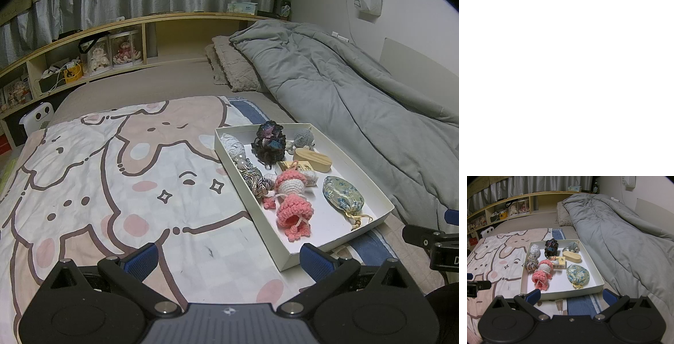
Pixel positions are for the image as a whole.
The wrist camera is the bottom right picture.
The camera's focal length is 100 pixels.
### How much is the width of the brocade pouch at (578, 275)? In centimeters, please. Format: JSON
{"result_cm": 9.1}

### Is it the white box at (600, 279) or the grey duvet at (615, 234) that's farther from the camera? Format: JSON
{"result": "grey duvet"}

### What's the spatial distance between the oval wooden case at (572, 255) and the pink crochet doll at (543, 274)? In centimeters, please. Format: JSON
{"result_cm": 18.0}

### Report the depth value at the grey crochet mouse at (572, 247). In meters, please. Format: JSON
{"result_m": 0.481}

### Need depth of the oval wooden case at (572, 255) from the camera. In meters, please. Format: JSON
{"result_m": 0.442}

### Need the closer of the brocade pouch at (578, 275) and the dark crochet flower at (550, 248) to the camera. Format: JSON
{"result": "brocade pouch"}

